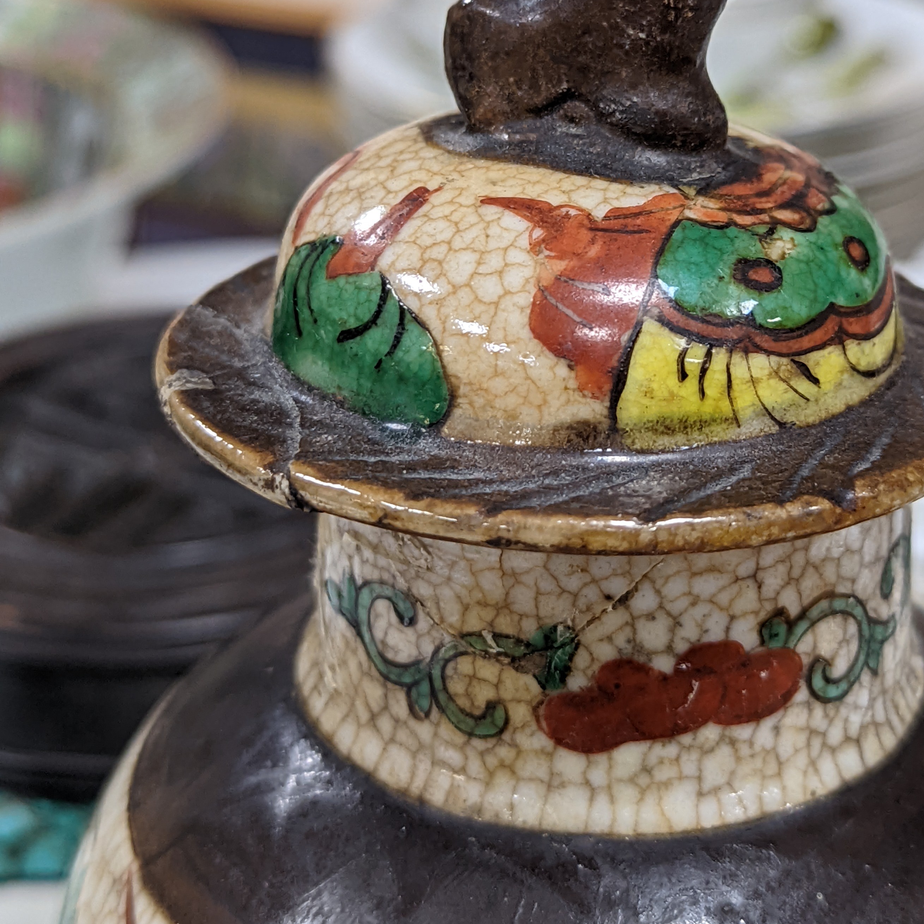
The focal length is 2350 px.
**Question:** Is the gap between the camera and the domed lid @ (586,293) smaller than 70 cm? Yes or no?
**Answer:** yes

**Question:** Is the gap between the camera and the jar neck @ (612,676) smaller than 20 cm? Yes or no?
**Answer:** no

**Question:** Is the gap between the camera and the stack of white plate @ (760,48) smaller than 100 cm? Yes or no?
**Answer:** yes

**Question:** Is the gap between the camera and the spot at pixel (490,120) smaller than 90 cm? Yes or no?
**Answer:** yes

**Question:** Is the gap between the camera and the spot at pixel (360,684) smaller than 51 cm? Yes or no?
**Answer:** yes

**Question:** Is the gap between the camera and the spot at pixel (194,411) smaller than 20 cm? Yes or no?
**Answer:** no

